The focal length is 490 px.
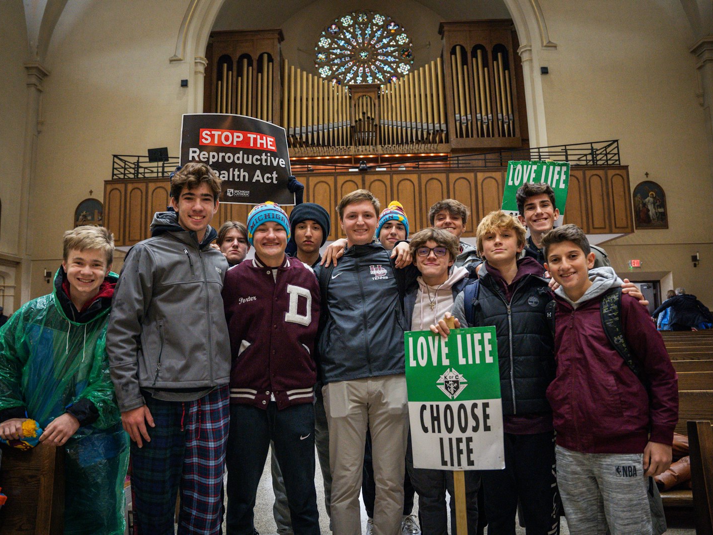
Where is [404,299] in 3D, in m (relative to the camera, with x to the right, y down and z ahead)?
(0.22, 0.15, 2.33)

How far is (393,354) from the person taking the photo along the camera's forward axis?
2165 millimetres

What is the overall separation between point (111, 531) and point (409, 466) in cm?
123

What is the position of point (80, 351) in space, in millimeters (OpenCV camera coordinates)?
(-1065, 325, 1883)

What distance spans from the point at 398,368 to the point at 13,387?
1495 millimetres

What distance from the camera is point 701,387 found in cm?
281

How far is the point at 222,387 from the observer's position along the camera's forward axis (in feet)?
6.61

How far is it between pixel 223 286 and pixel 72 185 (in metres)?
11.4

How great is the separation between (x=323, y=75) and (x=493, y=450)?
1441cm

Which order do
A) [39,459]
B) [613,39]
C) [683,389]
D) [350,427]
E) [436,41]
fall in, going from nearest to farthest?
[39,459], [350,427], [683,389], [613,39], [436,41]

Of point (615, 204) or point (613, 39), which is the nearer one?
point (615, 204)

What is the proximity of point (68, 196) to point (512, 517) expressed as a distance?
488 inches

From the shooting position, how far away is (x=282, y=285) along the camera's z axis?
2167 millimetres

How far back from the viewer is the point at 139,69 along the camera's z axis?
11.7 m

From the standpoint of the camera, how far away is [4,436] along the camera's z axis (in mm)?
1627

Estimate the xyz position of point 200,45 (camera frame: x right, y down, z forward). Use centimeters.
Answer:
(-372, -529, 1168)

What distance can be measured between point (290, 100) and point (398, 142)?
2983mm

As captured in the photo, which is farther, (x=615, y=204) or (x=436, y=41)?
(x=436, y=41)

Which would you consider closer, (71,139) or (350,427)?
(350,427)

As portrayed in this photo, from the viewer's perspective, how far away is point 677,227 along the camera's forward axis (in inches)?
446

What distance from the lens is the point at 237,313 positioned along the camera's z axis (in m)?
2.11

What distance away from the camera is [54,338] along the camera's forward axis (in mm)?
1864

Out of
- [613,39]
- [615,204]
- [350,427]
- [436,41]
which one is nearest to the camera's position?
[350,427]
